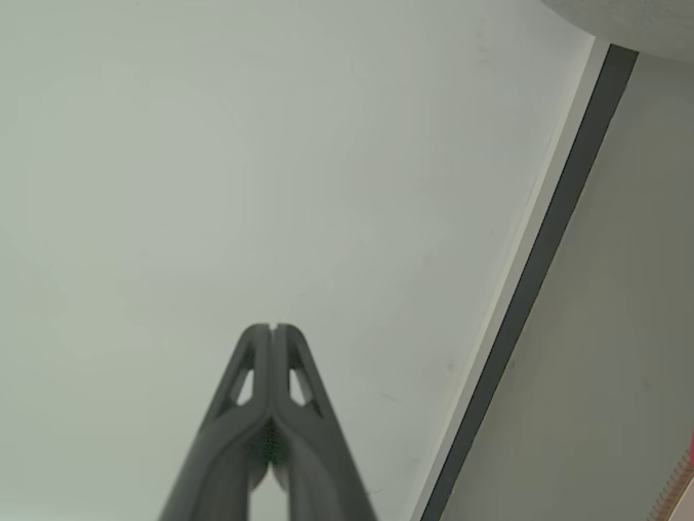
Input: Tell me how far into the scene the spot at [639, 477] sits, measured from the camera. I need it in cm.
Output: 62 centimetres
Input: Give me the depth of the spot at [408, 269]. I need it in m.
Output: 0.77 metres
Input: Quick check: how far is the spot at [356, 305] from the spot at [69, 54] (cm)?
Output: 51 centimetres
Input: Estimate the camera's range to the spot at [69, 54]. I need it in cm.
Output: 56 centimetres
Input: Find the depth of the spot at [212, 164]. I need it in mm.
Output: 648 millimetres
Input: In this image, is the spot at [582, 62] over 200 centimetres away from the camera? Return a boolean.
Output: False
